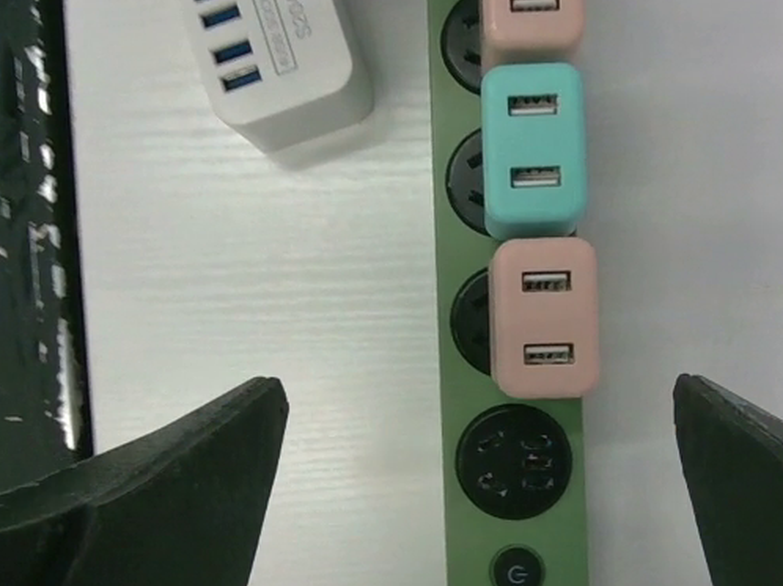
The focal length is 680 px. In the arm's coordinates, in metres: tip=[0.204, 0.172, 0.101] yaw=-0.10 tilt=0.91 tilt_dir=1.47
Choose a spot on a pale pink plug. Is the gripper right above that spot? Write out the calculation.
Pale pink plug: pixel (533, 7)
Spot straight below the gripper: (476, 369)
Gap right in the picture ≈ 0.014 m
Gap up in the picture ≈ 0.094 m
Picture right, in the arm's axes = (cos(yaw), sin(yaw)) = (cos(-0.10), sin(-0.10)) = (0.995, -0.100)
Picture up, in the arm's axes = (-sin(yaw), cos(yaw)) = (0.100, 0.995)
Move = gap right × picture right + gap up × picture up = 0.014 × (0.995, -0.100) + 0.094 × (0.100, 0.995) = (0.023, 0.092) m
Goal = tip + move = (0.204, 0.172) + (0.023, 0.092) = (0.227, 0.264) m
Length of the move = √(0.023² + 0.092²) = 0.095 m
Lined up (within 0.02 m)? 0.095 ≥ 0.02, so no
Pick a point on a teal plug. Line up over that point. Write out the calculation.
Teal plug: pixel (533, 129)
Spot straight below the gripper: (476, 369)
Gap right in the picture ≈ 0.014 m
Gap up in the picture ≈ 0.062 m
Picture right, in the arm's axes = (cos(yaw), sin(yaw)) = (cos(-0.10), sin(-0.10)) = (0.995, -0.100)
Picture up, in the arm's axes = (-sin(yaw), cos(yaw)) = (0.100, 0.995)
Move = gap right × picture right + gap up × picture up = 0.014 × (0.995, -0.100) + 0.062 × (0.100, 0.995) = (0.020, 0.060) m
Goal = tip + move = (0.204, 0.172) + (0.020, 0.060) = (0.224, 0.232) m
Length of the move = √(0.020² + 0.060²) = 0.063 m
Lined up before the move (within 0.02 m)? 0.063 ≥ 0.02, so no
